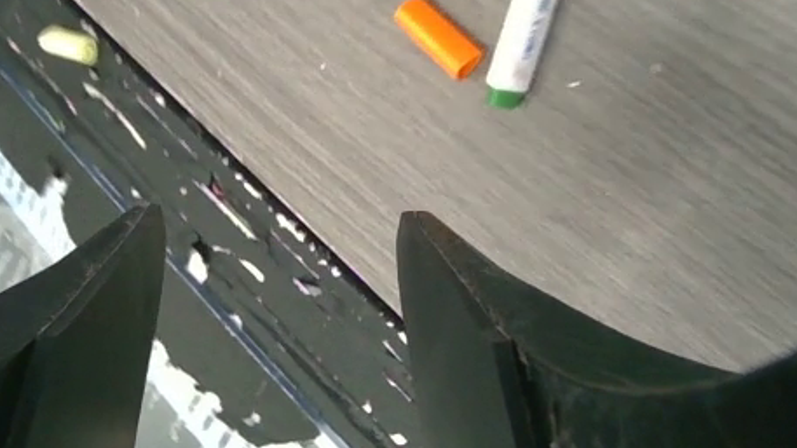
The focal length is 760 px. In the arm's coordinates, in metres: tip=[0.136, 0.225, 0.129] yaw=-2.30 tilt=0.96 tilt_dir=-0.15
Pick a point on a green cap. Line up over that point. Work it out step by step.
Green cap: at (508, 100)
Spot straight below the gripper: (509, 157)
Offset right in the picture ≈ 0.002 m
Offset up in the picture ≈ 0.018 m
Picture right, in the arm's axes = (cos(yaw), sin(yaw)) = (cos(-2.30), sin(-2.30)) = (-0.666, -0.746)
Picture up, in the arm's axes = (-sin(yaw), cos(yaw)) = (0.746, -0.666)
Move = offset right × picture right + offset up × picture up = 0.002 × (-0.666, -0.746) + 0.018 × (0.746, -0.666) = (0.012, -0.013) m
New position = tip + move = (0.136, 0.225) + (0.012, -0.013) = (0.148, 0.212) m
Distance to move = √(0.012² + (-0.013)²) = 0.018 m
Lined up already (within 0.02 m)? 0.018 < 0.02, so yes
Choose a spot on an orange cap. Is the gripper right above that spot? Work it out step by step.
Orange cap: at (440, 39)
Spot straight below the gripper: (509, 157)
Offset right in the picture ≈ -0.020 m
Offset up in the picture ≈ 0.037 m
Picture right, in the arm's axes = (cos(yaw), sin(yaw)) = (cos(-2.30), sin(-2.30)) = (-0.666, -0.746)
Picture up, in the arm's axes = (-sin(yaw), cos(yaw)) = (0.746, -0.666)
Move = offset right × picture right + offset up × picture up = -0.020 × (-0.666, -0.746) + 0.037 × (0.746, -0.666) = (0.041, -0.010) m
New position = tip + move = (0.136, 0.225) + (0.041, -0.010) = (0.177, 0.215) m
Distance to move = √(0.041² + (-0.010)²) = 0.042 m
Lined up (within 0.02 m)? 0.042 ≥ 0.02, so no
